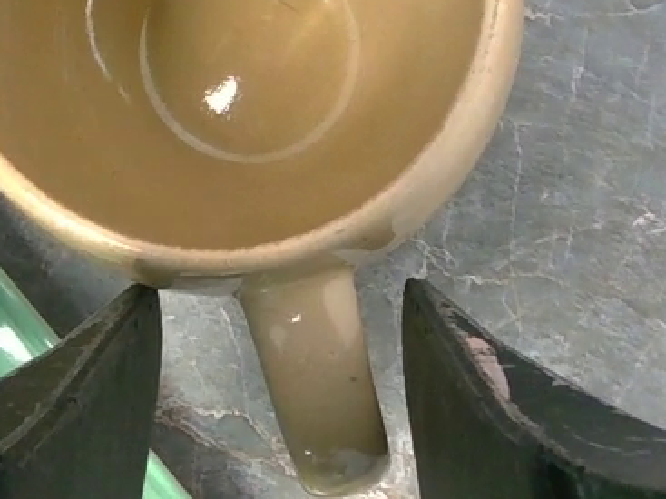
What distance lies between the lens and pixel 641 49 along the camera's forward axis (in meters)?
0.20

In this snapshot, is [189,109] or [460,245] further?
[460,245]

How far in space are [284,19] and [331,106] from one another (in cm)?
2.2

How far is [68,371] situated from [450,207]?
0.12m

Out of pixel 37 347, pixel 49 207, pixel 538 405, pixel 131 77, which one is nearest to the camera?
pixel 538 405

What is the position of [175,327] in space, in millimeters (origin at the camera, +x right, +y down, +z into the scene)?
(-40, 20, 199)

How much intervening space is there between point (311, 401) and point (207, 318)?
0.06m

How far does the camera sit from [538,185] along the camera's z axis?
0.648 feet

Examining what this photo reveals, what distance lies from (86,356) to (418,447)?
0.06 metres

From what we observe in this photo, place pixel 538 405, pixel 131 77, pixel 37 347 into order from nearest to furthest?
pixel 538 405, pixel 131 77, pixel 37 347

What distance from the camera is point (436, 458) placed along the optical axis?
11.6 cm

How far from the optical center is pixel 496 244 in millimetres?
199

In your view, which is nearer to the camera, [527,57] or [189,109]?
[189,109]

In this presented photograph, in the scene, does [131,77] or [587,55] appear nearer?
[131,77]

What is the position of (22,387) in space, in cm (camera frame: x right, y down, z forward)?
(-3.7, 1.7, 9.3)

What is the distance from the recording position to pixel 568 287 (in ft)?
0.66

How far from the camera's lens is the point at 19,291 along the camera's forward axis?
0.586 feet

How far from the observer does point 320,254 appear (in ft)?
0.39

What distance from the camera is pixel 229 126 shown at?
0.576 feet

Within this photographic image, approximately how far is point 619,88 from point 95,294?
0.463ft

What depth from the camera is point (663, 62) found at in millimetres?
195

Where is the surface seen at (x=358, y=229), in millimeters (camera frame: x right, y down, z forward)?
(4, -3, 116)

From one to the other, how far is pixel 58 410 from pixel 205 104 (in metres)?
0.10
